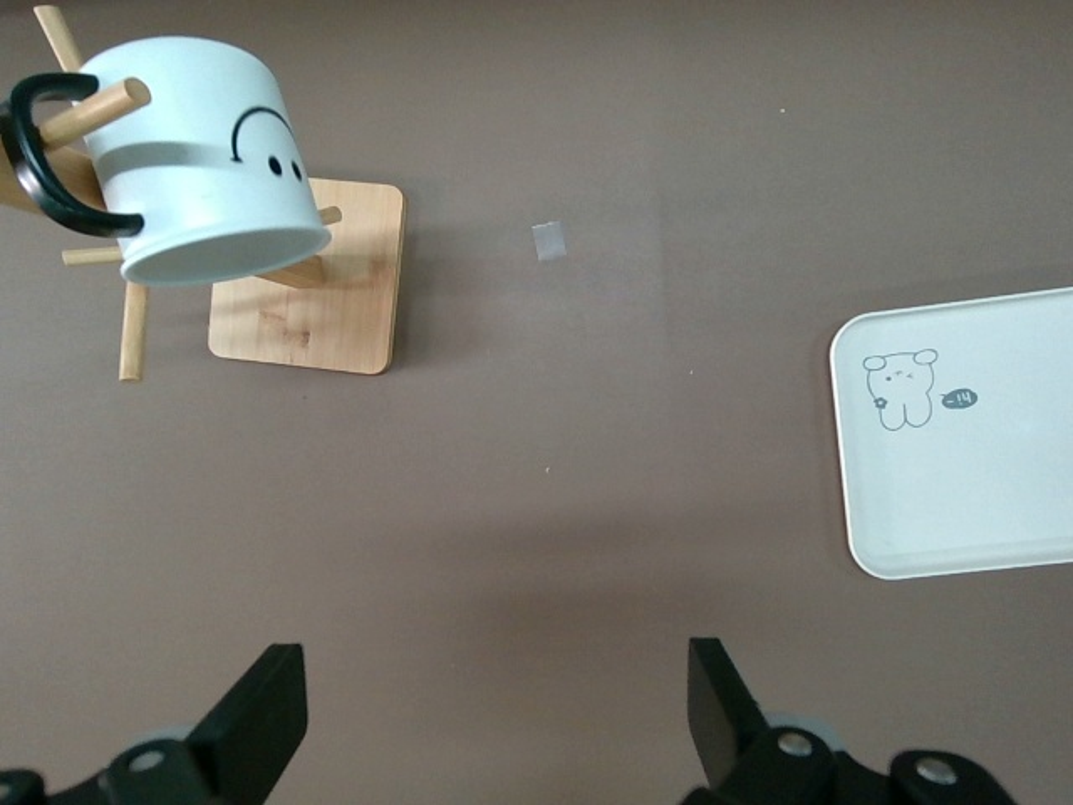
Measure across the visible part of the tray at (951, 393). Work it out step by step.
Physical span ≈ 22.0 cm
Edges: (949, 303), (975, 569)
Apparent span = sqrt((975 - 949)^2 + (569 - 303)^2) = 267 px
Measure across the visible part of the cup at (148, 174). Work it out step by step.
Physical span ≈ 10.1 cm
Edges: (43, 211), (290, 125)
Apparent span = sqrt((290 - 43)^2 + (211 - 125)^2) = 262 px
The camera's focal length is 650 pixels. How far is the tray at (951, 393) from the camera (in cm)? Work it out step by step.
Depth = focal length * physical span / apparent span = 650 * 22.0 / 267 = 53.6 cm
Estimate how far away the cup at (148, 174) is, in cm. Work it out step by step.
Depth = focal length * physical span / apparent span = 650 * 10.1 / 262 = 25.1 cm
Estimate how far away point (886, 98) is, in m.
0.522
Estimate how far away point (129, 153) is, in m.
0.253
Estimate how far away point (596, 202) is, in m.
0.542
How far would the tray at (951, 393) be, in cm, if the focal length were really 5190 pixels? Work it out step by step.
Depth = focal length * physical span / apparent span = 5190 * 22.0 / 267 = 427.6 cm
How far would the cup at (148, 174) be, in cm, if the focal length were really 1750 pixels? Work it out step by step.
Depth = focal length * physical span / apparent span = 1750 * 10.1 / 262 = 67.5 cm
